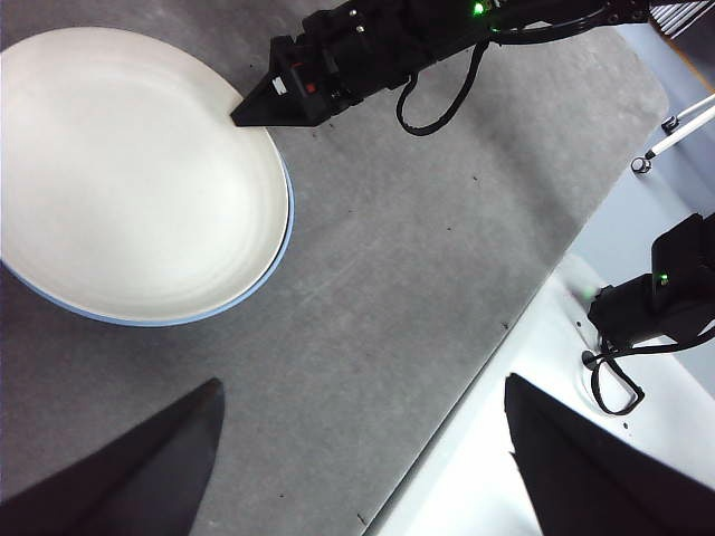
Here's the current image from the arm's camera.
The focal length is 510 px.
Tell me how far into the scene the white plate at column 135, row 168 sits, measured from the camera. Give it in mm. 337 mm
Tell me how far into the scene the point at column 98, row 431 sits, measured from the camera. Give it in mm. 299 mm
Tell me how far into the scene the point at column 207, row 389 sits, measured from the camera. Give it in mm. 114 mm
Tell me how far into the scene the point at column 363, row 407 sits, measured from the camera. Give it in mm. 383 mm
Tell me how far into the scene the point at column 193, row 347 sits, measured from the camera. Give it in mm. 342 mm
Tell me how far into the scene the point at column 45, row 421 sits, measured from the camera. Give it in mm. 288 mm
